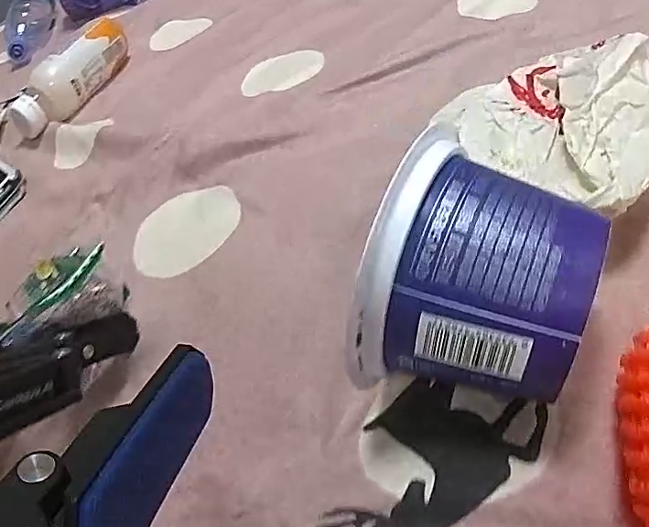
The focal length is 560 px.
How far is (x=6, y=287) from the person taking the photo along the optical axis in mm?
339

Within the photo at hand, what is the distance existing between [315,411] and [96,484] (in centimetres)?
13.8

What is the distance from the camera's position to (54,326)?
0.733 feet

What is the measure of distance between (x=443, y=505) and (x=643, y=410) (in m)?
0.066

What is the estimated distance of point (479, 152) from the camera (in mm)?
236

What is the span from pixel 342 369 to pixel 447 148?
99 mm

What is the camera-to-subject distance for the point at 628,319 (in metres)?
0.190

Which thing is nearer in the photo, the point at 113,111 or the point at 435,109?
the point at 435,109

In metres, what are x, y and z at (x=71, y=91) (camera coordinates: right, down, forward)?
(-0.247, -0.151, 0.482)

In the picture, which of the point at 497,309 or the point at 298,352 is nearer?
the point at 497,309

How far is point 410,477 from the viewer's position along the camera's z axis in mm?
169

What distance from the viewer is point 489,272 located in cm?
14.4

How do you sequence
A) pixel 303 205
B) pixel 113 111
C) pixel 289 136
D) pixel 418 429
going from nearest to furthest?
pixel 418 429, pixel 303 205, pixel 289 136, pixel 113 111

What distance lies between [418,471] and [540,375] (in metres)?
0.052

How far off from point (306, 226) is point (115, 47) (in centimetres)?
36.2

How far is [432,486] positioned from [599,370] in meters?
0.072

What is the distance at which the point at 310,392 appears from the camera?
0.712ft

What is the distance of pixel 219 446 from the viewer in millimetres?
208

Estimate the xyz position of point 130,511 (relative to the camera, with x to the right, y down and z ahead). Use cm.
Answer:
(-3.4, 4.2, 8.6)

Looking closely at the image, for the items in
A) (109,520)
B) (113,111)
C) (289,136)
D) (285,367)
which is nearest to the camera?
(109,520)

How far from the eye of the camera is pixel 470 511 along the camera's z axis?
0.156 m

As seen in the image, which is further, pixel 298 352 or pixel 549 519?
pixel 298 352

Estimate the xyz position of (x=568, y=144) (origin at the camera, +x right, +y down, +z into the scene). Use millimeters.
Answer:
(107, -52, 229)
